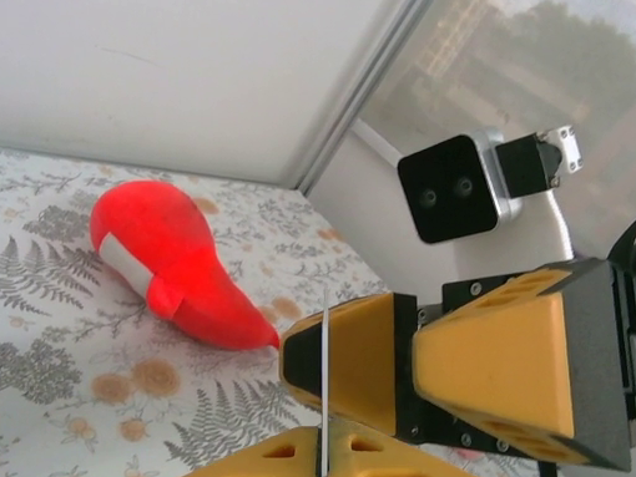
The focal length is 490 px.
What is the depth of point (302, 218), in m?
0.841
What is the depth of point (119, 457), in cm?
34.4
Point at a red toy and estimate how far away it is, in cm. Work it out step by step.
Location: (150, 232)
Endpoints: (110, 190), (258, 346)
Apparent size = √((258 − 110)² + (346 − 190)²) = 215 px
Physical size ≈ 20.0 cm
Distance = focal length × physical size ÷ apparent size = 490 × 20.0 ÷ 215 = 45.6 cm
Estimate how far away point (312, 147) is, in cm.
94.8
